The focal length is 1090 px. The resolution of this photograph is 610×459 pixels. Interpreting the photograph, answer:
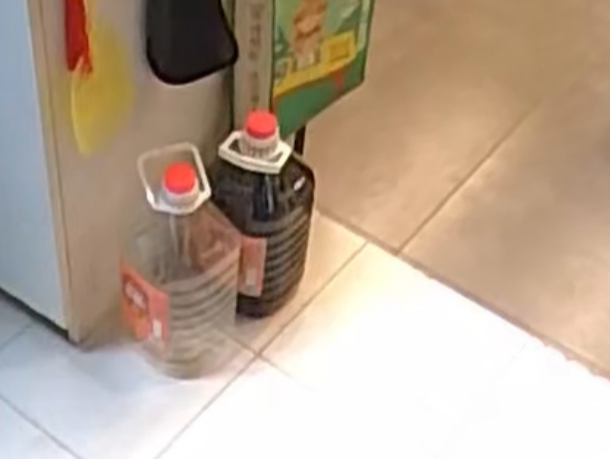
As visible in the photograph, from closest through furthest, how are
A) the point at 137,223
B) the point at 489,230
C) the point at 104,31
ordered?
the point at 104,31, the point at 137,223, the point at 489,230

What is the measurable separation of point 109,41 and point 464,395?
0.75 meters

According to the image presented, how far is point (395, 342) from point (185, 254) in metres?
0.38

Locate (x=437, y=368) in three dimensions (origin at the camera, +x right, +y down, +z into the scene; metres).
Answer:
(0.195, 0.205, 1.626)

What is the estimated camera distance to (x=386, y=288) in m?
1.70

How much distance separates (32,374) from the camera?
1.54 metres

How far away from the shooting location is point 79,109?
1296mm

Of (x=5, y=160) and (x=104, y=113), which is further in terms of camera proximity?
(x=5, y=160)

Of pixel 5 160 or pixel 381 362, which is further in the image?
pixel 381 362

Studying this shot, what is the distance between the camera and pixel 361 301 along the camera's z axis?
168.3 cm

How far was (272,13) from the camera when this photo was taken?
1476 mm

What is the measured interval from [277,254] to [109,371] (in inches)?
11.62

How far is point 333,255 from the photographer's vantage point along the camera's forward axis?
1735 mm

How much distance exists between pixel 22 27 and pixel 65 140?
0.16 metres

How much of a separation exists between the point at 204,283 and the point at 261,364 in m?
0.17

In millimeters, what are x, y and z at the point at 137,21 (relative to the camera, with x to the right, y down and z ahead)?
(-200, -248, 1279)

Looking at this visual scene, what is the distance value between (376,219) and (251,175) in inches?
18.46

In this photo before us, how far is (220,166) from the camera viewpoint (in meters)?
1.45

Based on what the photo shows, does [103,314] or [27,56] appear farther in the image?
[103,314]

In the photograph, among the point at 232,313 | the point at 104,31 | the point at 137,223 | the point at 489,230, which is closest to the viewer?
the point at 104,31

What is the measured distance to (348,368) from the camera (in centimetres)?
162.8

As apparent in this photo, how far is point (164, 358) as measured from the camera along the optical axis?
1529 mm

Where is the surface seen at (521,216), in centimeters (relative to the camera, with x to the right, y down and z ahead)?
(39.6, -2.5, 203.3)
